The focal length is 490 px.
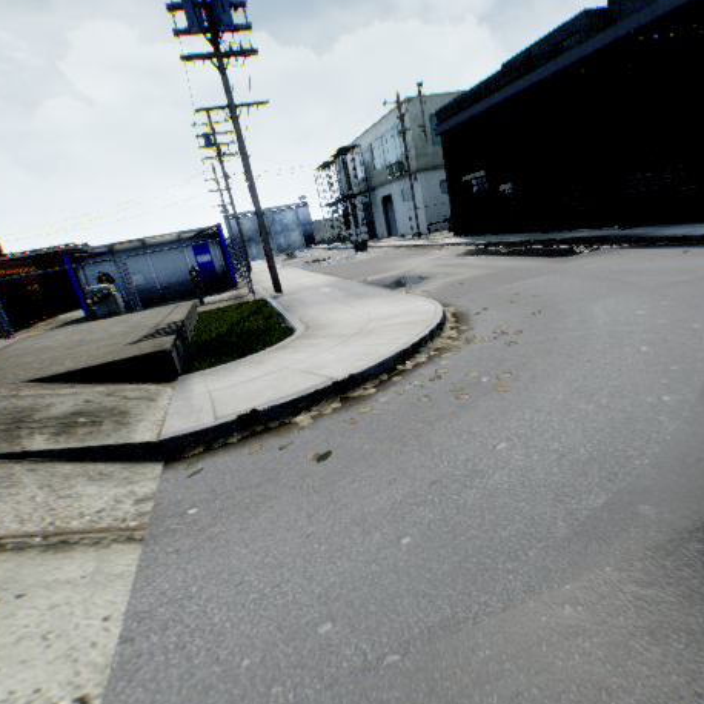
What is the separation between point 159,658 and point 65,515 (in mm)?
2057

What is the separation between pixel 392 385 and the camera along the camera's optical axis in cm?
632

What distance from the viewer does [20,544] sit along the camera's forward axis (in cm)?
378

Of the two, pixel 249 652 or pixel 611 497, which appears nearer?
pixel 249 652

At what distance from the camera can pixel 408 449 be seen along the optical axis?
4.43m

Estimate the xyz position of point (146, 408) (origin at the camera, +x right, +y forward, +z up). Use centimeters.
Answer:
(-264, 669, -77)

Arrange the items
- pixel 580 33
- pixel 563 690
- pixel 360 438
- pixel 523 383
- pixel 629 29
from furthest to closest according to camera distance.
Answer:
pixel 580 33
pixel 629 29
pixel 523 383
pixel 360 438
pixel 563 690

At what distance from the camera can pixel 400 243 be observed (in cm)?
3596

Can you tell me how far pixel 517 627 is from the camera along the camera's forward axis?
2.27 m

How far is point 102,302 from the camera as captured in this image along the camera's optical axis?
784 inches

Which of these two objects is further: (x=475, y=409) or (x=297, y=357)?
(x=297, y=357)

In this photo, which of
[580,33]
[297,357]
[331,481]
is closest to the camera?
[331,481]

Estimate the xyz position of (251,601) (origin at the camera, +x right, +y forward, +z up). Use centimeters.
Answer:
(-60, 293, -152)

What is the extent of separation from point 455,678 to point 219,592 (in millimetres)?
1642

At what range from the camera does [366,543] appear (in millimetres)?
3219

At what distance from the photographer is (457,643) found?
227cm

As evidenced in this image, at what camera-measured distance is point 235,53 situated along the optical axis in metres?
16.6

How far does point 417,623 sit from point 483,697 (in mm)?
538

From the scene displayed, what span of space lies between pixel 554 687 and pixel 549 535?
1046mm

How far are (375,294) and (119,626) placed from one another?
10930 millimetres

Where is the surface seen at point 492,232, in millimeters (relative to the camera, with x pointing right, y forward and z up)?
(7782, 26778, 6388)

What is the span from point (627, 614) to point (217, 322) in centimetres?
1264

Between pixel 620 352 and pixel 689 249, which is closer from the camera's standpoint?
pixel 620 352
